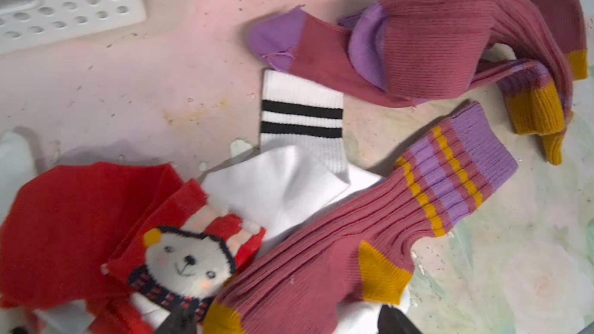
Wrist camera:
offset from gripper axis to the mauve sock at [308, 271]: Right: 1.4 cm, down: 7.4 cm
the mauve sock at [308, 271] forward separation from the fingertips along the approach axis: 7.8 cm
